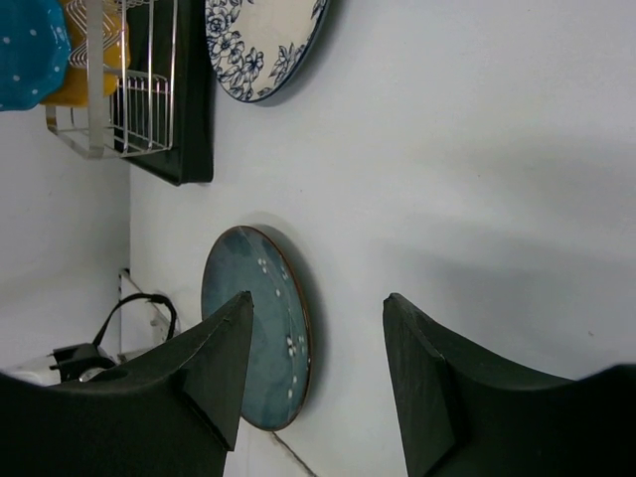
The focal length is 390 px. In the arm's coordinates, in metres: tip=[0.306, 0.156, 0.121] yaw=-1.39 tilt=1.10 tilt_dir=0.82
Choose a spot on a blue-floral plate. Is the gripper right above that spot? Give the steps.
Blue-floral plate: pixel (259, 39)
Going straight down, the gripper lands at: (488, 268)
Offset right in the picture: about -0.230 m
Offset up in the picture: about 0.211 m
Picture right, in the arm's axes = (cos(yaw), sin(yaw)) = (cos(-1.39), sin(-1.39)) = (0.180, -0.984)
Picture up, in the arm's axes = (-sin(yaw), cos(yaw)) = (0.984, 0.180)
Move = offset right * picture right + offset up * picture up = -0.230 * (0.180, -0.984) + 0.211 * (0.984, 0.180) = (0.166, 0.264) m
Goal = tip + move = (0.306, 0.156) + (0.166, 0.264) = (0.472, 0.420) m
Distance to move = sqrt(0.166^2 + 0.264^2) = 0.312 m
Lined up (within 0.02 m)? 0.312 >= 0.02, so no
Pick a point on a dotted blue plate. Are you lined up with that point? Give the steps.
Dotted blue plate: pixel (245, 260)
Going straight down, the gripper lands at: (488, 268)
Offset right in the picture: about -0.263 m
Offset up in the picture: about -0.014 m (measured parallel to the ground, though from here the point appears above the landing spot)
Picture right, in the arm's axes = (cos(yaw), sin(yaw)) = (cos(-1.39), sin(-1.39)) = (0.180, -0.984)
Picture up, in the arm's axes = (-sin(yaw), cos(yaw)) = (0.984, 0.180)
Move = offset right * picture right + offset up * picture up = -0.263 * (0.180, -0.984) + (-0.014) * (0.984, 0.180) = (-0.061, 0.256) m
Goal = tip + move = (0.306, 0.156) + (-0.061, 0.256) = (0.245, 0.412) m
Distance to move = sqrt((-0.061)^2 + 0.256^2) = 0.263 m
Lined up (within 0.02 m)? 0.263 >= 0.02, so no
